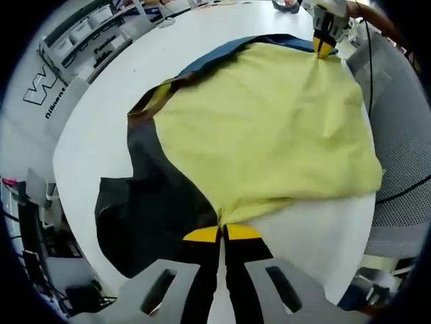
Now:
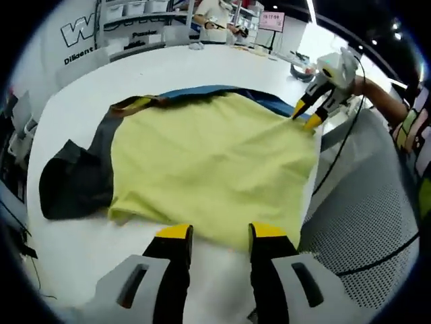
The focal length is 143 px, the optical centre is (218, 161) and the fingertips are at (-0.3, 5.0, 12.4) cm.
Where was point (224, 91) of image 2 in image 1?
[245, 44]
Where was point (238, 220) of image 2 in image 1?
[341, 166]
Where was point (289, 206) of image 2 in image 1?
[361, 137]
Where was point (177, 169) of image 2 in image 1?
[267, 142]
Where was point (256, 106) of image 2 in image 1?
[283, 49]
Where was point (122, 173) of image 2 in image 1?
[206, 178]
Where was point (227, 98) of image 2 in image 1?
[252, 50]
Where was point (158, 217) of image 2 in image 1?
[279, 203]
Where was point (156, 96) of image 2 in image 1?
[177, 77]
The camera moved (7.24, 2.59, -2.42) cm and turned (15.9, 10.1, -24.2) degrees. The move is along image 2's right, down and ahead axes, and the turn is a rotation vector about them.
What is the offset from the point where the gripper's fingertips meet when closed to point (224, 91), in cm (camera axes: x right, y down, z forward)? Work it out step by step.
Match in image 1: (245, 44)
Lens distortion: too large to triangulate
Estimated depth ≈ 29.2 cm
Right of the camera ≈ 1.3 cm
Down from the camera ≈ -15.6 cm
From the fingertips = (right, down, depth) - fingertips = (1.3, -15.6, 29.2) - (-0.3, 5.0, 12.4) = (1.6, -20.6, 16.8) cm
Would the fingertips close on that exact spot? no
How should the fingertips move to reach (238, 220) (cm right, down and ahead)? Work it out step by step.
Match in image 1: (341, 166)
Lens distortion: too large to triangulate
Estimated depth ≈ 15.1 cm
Right of the camera ≈ 2.3 cm
Down from the camera ≈ 6.6 cm
From the fingertips = (right, down, depth) - fingertips = (2.3, 6.6, 15.1) - (-0.3, 5.0, 12.4) = (2.6, 1.6, 2.7) cm
Would the fingertips close on that exact spot? no
